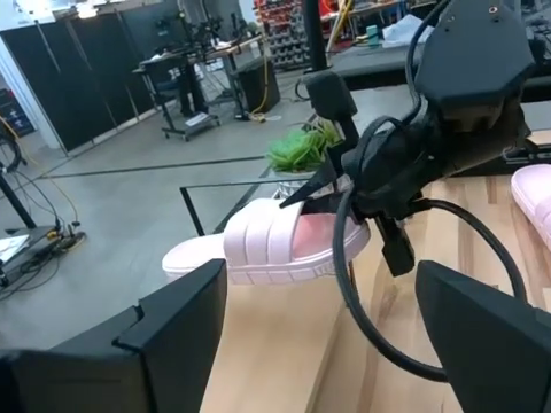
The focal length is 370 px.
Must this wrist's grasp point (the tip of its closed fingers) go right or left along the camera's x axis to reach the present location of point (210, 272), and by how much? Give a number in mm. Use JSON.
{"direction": "left", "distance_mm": 31}

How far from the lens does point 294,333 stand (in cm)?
40.4

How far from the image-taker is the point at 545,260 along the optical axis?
1.461 feet

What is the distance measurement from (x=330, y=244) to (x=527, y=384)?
0.888 ft

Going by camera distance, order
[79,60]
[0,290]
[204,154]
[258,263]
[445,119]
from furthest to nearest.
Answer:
[79,60] > [204,154] > [0,290] > [258,263] > [445,119]

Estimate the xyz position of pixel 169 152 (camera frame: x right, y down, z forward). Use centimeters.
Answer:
(-120.1, -61.7, 427.4)

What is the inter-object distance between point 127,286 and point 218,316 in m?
2.33

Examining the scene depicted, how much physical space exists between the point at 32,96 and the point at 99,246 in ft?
9.56

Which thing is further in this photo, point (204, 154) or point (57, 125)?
point (57, 125)

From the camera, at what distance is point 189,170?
3621mm

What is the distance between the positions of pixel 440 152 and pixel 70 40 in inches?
217.39

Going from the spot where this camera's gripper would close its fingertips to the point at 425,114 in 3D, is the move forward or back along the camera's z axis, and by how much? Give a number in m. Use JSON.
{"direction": "forward", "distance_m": 0.172}

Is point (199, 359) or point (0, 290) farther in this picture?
point (0, 290)

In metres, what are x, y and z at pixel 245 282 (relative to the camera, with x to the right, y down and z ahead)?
(-0.029, 0.074, 0.361)

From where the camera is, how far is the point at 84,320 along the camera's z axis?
2044 mm

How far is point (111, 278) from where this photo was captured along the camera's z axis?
2.34 m

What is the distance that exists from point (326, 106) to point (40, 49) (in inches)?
213.45

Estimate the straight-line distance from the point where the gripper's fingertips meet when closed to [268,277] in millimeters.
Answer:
240

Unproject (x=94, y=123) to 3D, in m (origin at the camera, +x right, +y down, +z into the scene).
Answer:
(-2.442, -1.124, 5.110)

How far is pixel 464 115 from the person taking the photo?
0.765 ft

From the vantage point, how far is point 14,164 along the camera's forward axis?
257.5 cm

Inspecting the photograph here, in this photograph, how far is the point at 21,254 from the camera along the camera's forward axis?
9.053ft

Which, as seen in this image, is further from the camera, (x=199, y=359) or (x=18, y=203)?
(x=18, y=203)

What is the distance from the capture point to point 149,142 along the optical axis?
15.816ft

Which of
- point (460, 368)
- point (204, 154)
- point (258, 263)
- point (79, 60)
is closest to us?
point (460, 368)

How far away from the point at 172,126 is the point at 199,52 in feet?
3.03

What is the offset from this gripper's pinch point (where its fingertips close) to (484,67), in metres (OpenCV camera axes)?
(0.111, -0.103, 0.107)
